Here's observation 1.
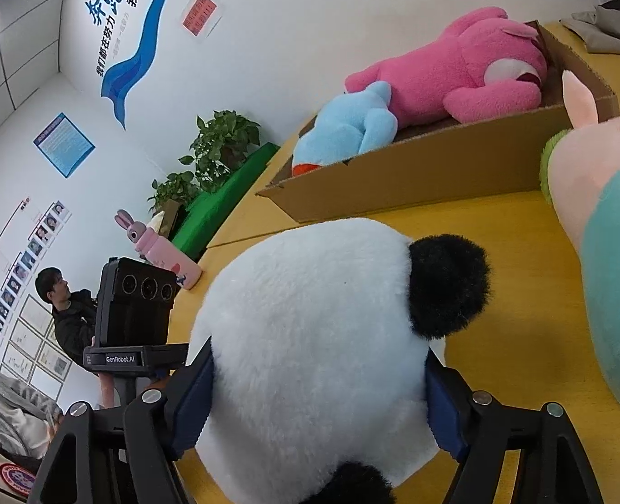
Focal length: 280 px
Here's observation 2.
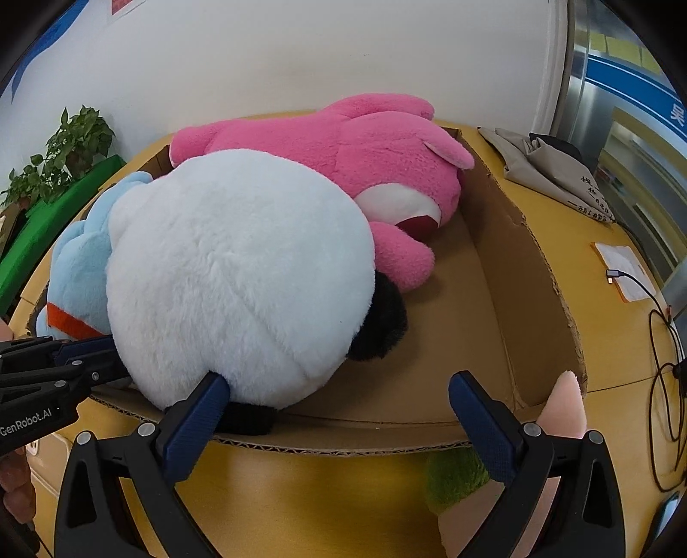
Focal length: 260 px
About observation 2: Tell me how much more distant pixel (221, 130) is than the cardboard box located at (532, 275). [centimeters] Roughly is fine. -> Approx. 7 cm.
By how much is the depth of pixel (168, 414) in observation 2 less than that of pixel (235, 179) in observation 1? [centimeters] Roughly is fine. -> 121 cm.
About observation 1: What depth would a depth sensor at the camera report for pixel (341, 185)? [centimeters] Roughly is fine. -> Approx. 32 cm.
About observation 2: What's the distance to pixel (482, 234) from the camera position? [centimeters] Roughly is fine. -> Approx. 25 cm.
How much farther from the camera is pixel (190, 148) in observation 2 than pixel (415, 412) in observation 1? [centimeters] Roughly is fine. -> 15 cm.
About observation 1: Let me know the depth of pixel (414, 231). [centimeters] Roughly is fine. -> Approx. 28 cm.
